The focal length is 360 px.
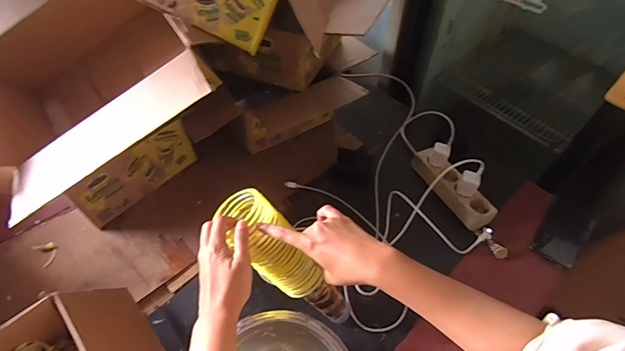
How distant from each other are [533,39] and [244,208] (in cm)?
125.6

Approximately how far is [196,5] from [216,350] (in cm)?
48.8

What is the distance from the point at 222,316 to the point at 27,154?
0.500 meters

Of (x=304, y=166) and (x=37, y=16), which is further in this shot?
(x=304, y=166)

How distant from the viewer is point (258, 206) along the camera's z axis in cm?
46.4

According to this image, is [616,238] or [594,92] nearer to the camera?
[616,238]

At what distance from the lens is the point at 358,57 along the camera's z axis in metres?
0.833

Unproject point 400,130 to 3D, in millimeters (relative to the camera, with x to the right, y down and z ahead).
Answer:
(215, -111, 874)

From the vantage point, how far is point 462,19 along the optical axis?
4.157 feet

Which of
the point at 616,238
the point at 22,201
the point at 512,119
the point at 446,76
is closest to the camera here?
the point at 22,201

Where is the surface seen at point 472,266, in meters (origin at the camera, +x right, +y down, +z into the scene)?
(0.313, 0.179, 0.696)

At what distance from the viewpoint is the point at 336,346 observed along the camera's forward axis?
50.7 centimetres

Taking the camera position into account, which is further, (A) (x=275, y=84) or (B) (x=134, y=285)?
(A) (x=275, y=84)

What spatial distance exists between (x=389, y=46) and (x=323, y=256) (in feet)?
2.522

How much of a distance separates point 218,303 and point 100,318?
0.832 ft

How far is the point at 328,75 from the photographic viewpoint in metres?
0.819

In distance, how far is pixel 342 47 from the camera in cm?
86.7

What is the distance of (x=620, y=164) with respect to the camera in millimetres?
1114

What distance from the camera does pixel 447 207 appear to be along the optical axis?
754 millimetres

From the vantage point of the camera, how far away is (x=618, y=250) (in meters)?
0.778

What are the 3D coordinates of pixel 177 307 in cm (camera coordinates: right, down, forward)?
(-23.2, 22.8, 61.1)

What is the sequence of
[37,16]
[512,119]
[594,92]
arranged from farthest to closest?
[594,92] → [512,119] → [37,16]

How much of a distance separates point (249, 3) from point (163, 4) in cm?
13.9
